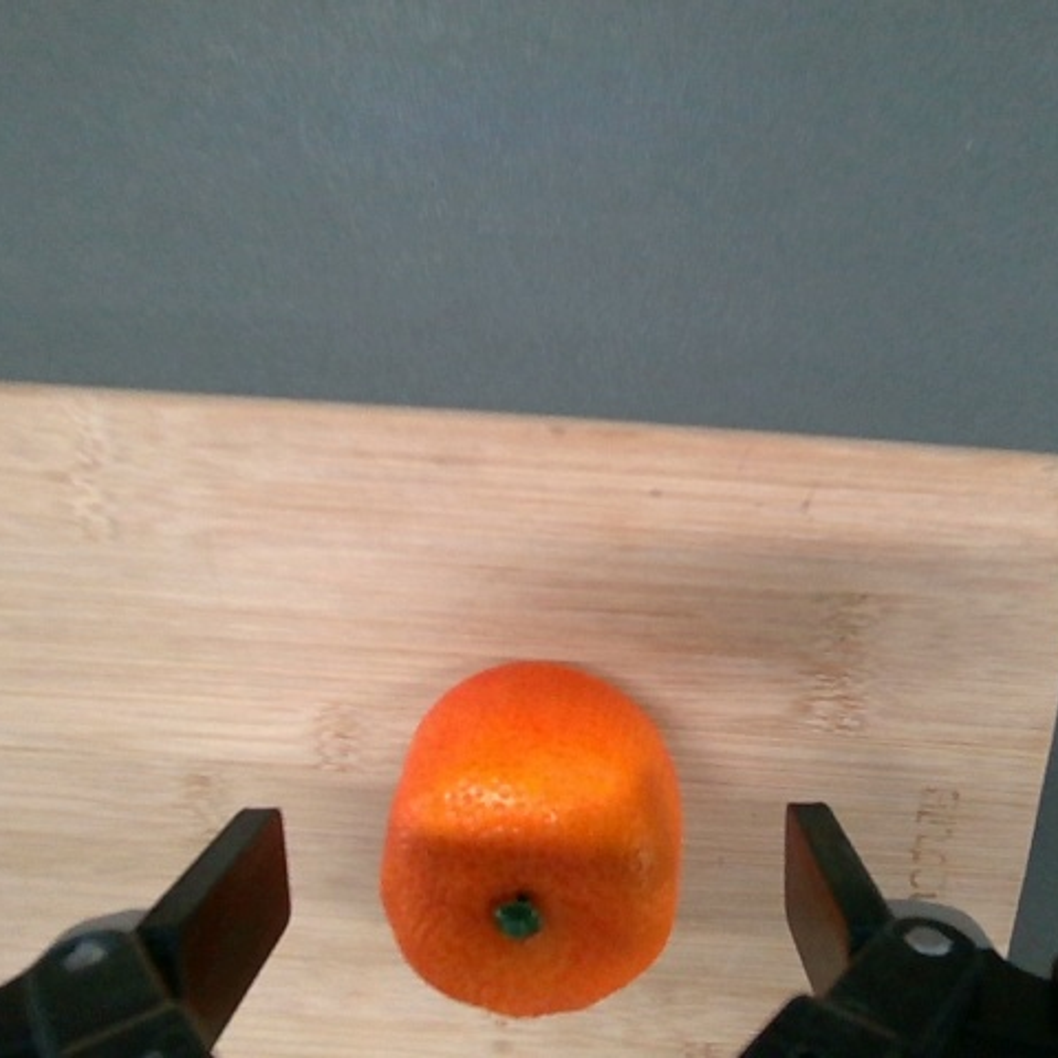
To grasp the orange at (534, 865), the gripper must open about sixty-one millimetres.
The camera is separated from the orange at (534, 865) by one hundred sixty-four millimetres.
